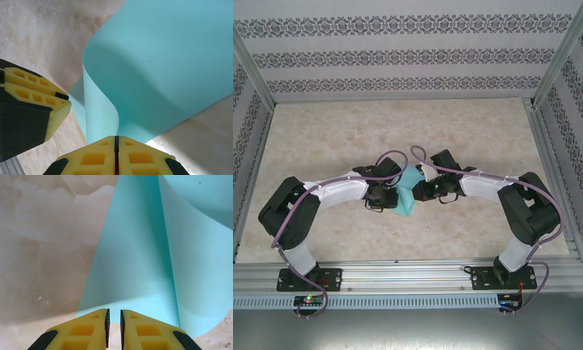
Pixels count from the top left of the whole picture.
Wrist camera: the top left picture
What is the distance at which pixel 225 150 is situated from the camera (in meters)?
0.089

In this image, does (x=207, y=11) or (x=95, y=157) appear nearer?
(x=95, y=157)

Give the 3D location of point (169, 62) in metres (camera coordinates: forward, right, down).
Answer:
(0.108, 0.040, -0.020)

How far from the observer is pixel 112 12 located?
13.8 centimetres

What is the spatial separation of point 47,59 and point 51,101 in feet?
0.335

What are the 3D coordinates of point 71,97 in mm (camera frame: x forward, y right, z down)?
(176, -56, 10)

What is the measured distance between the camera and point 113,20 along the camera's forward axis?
138mm

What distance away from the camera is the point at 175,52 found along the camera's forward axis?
10.5 centimetres

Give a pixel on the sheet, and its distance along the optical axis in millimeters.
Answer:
[164,65], 110 millimeters

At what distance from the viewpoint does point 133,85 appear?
0.124 meters

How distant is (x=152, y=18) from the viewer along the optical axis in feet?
0.379

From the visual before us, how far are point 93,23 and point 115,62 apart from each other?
2.18 inches

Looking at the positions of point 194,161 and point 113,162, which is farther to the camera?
point 194,161

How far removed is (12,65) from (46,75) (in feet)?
0.257

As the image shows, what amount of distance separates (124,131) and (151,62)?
0.210 feet

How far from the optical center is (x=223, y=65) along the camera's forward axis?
89 millimetres

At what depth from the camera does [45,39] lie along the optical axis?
211 millimetres

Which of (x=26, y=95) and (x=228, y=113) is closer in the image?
(x=228, y=113)
